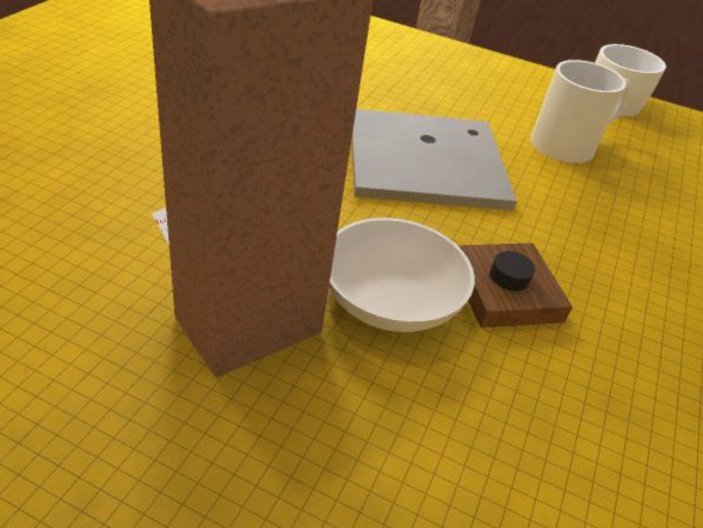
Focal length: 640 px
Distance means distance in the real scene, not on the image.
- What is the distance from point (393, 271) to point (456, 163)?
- 0.174 m
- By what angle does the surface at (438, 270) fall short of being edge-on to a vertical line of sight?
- 44 degrees
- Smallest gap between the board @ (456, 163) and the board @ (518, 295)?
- 0.068 m
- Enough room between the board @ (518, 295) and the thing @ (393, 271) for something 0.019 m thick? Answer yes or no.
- No
